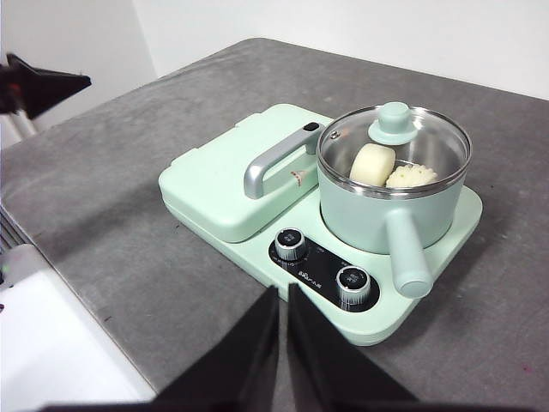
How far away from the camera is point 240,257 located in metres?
0.438

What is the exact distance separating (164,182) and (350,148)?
9.55 inches

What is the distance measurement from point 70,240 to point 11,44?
42.43 inches

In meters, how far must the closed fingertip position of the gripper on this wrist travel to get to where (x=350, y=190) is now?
0.266

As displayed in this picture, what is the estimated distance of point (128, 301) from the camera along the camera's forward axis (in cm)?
47.4

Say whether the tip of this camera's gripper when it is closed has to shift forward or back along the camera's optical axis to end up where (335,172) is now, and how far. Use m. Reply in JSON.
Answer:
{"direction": "forward", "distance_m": 0.260}

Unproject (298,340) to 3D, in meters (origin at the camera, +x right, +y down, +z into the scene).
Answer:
(0.004, 0.033, 0.094)

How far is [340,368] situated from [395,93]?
0.790m

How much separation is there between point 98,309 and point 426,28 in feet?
2.550

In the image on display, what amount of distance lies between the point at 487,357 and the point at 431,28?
2.150 feet

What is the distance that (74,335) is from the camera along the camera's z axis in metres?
0.448

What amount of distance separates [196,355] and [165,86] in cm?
71.8

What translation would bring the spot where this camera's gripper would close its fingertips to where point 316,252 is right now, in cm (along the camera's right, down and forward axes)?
(3.7, 2.3, 30.2)

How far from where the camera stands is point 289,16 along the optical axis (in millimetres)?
1014

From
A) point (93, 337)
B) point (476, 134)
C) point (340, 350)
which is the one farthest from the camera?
point (476, 134)

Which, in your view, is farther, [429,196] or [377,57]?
[377,57]

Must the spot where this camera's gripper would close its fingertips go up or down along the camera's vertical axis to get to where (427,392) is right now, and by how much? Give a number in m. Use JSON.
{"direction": "down", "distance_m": 0.145}

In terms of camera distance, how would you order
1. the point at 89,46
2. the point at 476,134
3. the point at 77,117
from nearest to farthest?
the point at 476,134, the point at 77,117, the point at 89,46

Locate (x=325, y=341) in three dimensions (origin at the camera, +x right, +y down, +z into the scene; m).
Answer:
(0.010, 0.030, 0.085)

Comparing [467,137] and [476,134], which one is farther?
[476,134]

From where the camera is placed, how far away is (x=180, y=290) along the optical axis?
0.478 meters

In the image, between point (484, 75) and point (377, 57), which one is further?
point (377, 57)

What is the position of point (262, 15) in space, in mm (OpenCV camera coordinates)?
(-51, -524, 1077)

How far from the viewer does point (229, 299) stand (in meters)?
0.460

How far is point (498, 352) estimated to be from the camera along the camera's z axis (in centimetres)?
38.1

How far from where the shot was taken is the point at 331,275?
1.315 feet

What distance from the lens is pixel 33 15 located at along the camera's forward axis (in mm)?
1268
